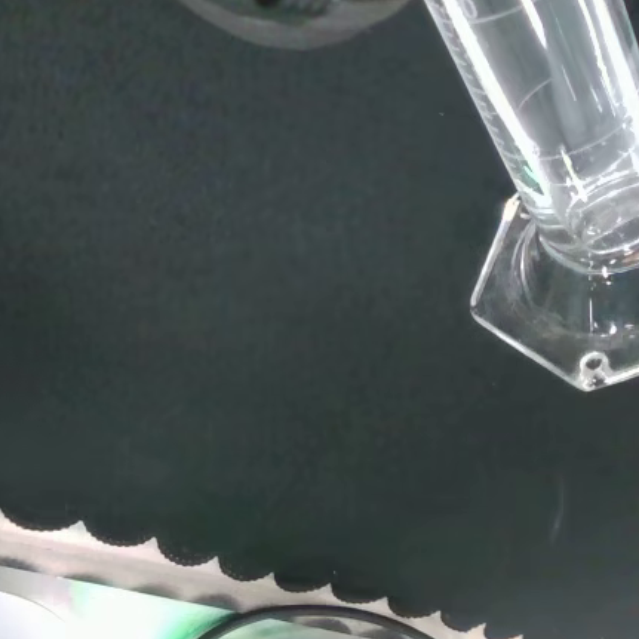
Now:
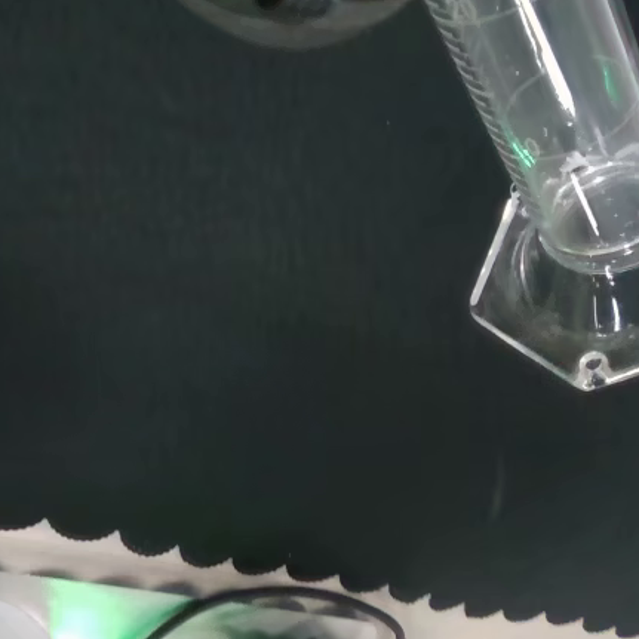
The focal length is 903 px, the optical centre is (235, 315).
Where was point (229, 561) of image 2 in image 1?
[270, 575]
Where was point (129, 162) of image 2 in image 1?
[170, 150]
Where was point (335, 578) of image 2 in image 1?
[383, 601]
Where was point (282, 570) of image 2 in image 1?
[326, 588]
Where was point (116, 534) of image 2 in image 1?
[153, 541]
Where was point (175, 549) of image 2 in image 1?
[214, 560]
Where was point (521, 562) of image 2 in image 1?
[582, 595]
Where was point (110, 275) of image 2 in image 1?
[149, 268]
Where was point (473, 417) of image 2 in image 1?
[533, 435]
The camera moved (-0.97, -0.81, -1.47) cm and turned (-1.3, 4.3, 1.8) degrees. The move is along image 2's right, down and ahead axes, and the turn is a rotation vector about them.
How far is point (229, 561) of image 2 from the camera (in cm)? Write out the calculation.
Match in image 1: (270, 575)
Lens distortion: small
Corrected for the turn = (270, 575) rotated by (1.3, -4.3, -1.8) degrees = (210, 553)
Shift in x = 210 - 229 = -19 px
Pixels from centre = 210 - 235 = -25 px
Depth = (focal length × move right - pixels from centre × move ahead) / shift = (903 × (-0.97) - (-25) × (-1.47)) / (-19) = (-875.91 - 36.75) / (-19) = -912.66 / (-19) = 48.0 cm
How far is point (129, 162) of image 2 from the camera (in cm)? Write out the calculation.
Match in image 1: (170, 150)
Lens distortion: small
Corrected for the turn = (170, 150) rotated by (1.3, -4.3, -1.8) degrees = (95, 130)
Shift in x = 95 - 129 = -34 px
Pixels from centre = 95 - 235 = -140 px
Depth = (focal length × move right - pixels from centre × move ahead) / shift = (903 × (-0.97) - (-140) × (-1.47)) / (-34) = (-875.91 - 205.8) / (-34) = -1081.71 / (-34) = 31.8 cm
